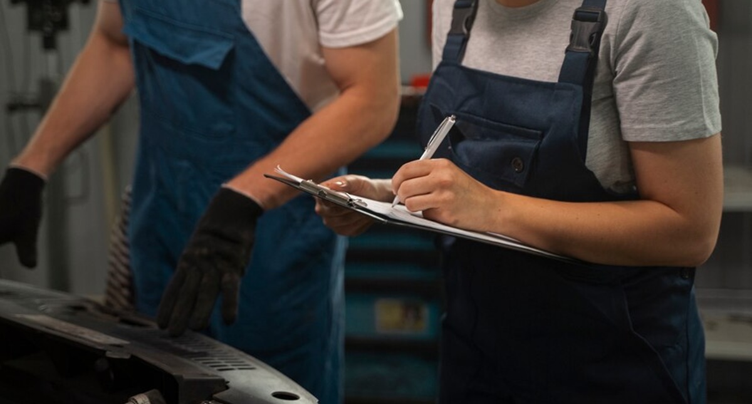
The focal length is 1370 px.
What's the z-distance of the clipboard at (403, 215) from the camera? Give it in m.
approximately 1.402 m
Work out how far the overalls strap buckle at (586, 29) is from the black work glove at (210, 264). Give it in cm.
approximately 50.9 cm
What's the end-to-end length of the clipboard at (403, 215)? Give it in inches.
approximately 13.0 in
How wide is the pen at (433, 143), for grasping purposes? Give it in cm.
approximately 1.3 cm
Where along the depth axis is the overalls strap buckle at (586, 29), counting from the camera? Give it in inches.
approximately 57.3 in
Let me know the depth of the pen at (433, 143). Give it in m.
approximately 1.489 m
